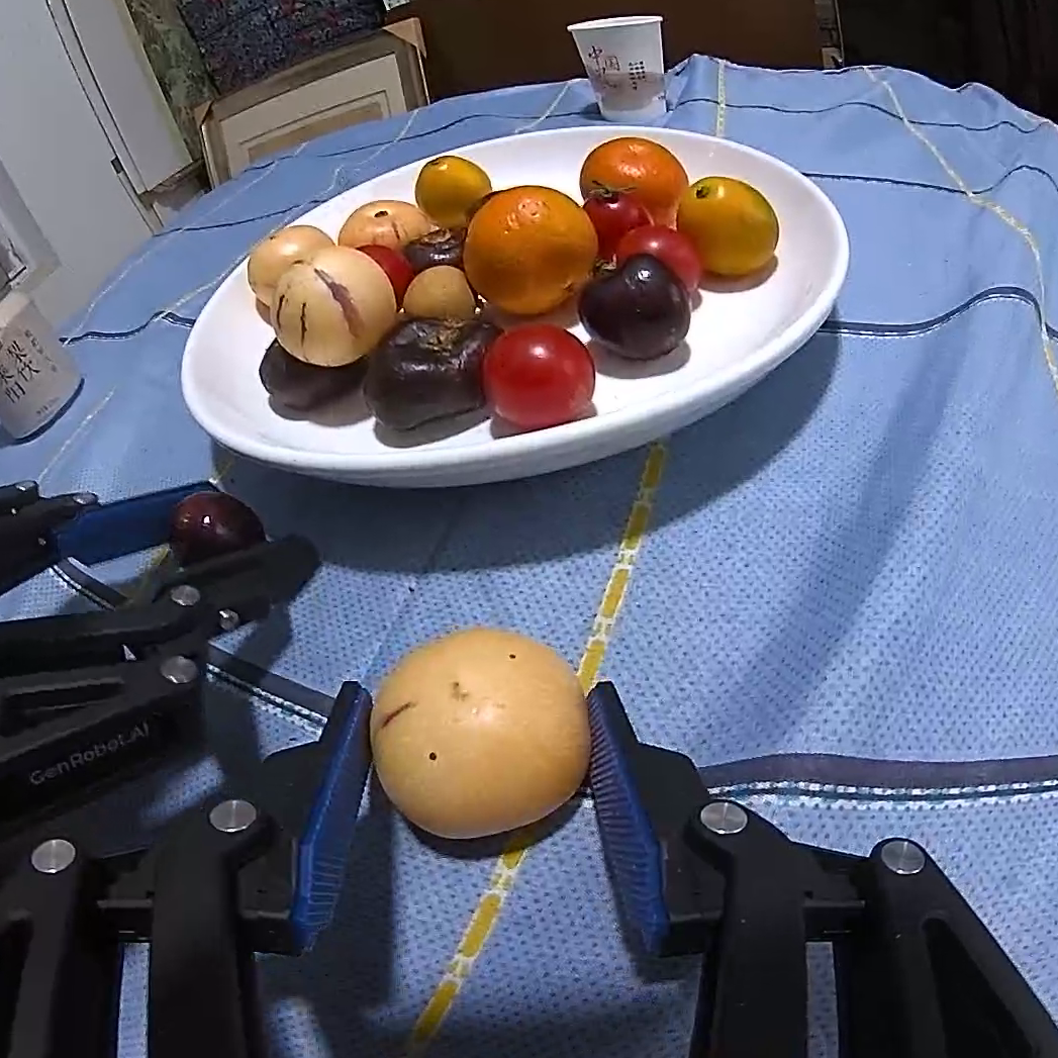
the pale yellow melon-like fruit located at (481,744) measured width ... 4.0cm.
